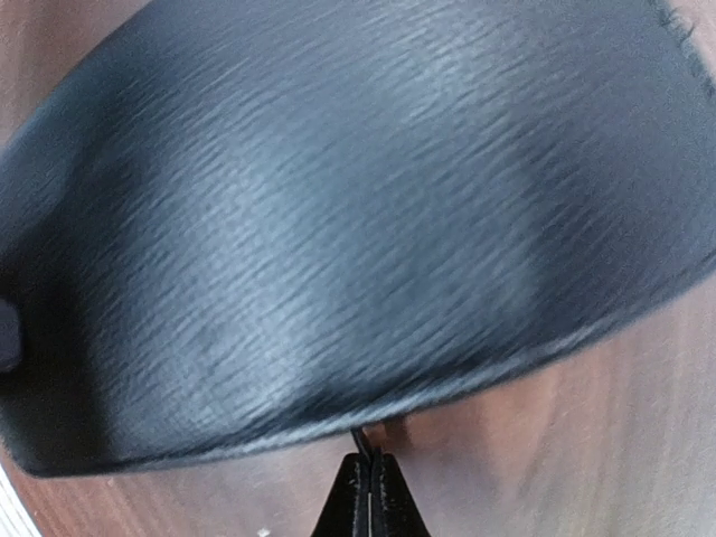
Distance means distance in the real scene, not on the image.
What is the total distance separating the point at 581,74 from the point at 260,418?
12.5 cm

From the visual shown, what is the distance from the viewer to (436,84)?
0.268 feet

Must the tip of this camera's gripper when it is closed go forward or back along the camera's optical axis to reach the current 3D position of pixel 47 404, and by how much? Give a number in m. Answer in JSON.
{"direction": "forward", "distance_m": 0.020}

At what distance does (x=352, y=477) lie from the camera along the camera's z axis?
78 mm

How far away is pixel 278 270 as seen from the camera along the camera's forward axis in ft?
0.30

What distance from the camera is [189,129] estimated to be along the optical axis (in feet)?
0.30

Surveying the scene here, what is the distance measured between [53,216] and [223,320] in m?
0.08

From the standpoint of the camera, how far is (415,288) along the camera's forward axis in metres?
0.09

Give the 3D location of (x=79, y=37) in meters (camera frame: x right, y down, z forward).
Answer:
(-0.100, -0.081, 0.090)

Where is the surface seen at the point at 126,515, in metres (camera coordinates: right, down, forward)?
(-0.103, 0.108, 0.117)

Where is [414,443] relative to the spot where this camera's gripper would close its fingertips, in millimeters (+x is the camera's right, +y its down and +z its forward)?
(12, -6, 4)

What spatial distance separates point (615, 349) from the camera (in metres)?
0.09

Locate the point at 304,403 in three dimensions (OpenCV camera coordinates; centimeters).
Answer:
(-1.5, 3.6, 9.5)

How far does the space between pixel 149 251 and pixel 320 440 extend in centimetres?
7.2

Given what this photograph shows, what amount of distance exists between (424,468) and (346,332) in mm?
47

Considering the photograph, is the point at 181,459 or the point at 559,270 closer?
the point at 559,270

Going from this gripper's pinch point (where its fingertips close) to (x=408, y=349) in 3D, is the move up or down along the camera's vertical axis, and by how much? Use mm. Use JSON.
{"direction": "up", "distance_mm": 34}

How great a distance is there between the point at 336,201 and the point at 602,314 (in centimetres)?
7.3

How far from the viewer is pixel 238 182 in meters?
0.09

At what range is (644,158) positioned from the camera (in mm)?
76

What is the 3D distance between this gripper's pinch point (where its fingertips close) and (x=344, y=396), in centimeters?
2.2

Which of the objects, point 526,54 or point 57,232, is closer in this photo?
point 526,54

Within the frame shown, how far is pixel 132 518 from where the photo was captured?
0.12 metres

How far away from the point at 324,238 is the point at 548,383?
69 mm

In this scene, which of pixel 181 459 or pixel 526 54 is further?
pixel 181 459
